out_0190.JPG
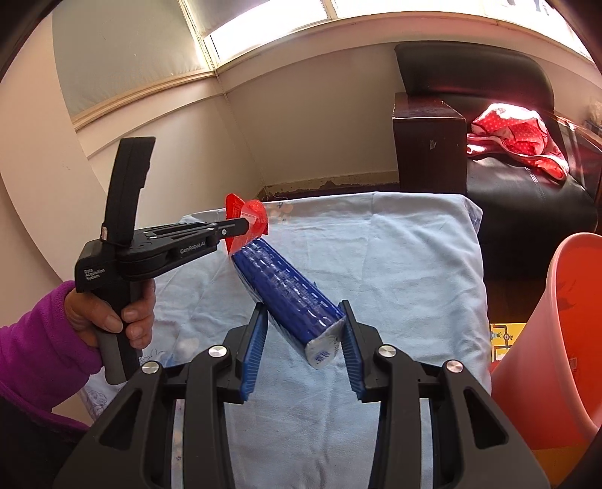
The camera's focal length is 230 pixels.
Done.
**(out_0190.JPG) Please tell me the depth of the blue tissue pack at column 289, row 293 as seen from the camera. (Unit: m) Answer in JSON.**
{"answer_m": 0.11}

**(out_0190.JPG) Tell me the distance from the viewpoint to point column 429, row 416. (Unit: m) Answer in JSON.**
{"answer_m": 0.11}

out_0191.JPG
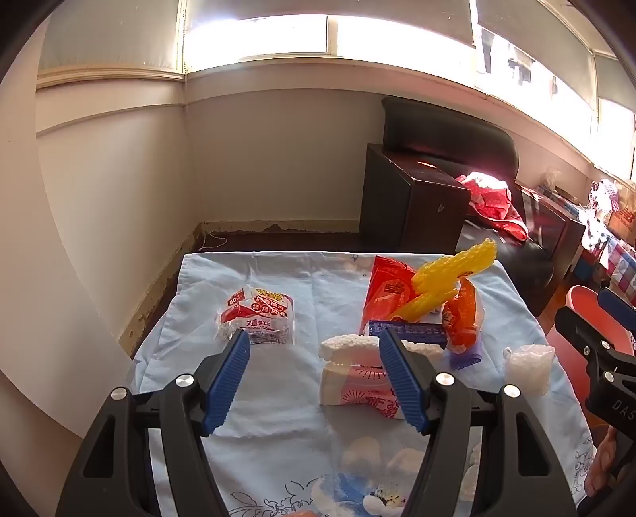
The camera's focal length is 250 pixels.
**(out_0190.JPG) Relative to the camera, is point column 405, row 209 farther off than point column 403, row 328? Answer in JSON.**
{"answer": true}

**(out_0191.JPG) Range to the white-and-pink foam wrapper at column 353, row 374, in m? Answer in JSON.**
{"answer_m": 0.17}

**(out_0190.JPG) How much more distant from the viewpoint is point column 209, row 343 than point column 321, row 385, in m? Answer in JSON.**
{"answer_m": 0.06}

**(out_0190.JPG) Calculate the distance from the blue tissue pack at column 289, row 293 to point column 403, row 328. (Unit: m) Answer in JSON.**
{"answer_m": 0.12}

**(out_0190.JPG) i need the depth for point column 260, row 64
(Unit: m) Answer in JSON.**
{"answer_m": 0.95}

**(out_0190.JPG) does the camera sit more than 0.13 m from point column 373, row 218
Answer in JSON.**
{"answer": true}

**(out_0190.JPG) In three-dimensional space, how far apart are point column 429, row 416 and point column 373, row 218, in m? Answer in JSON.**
{"answer_m": 0.24}

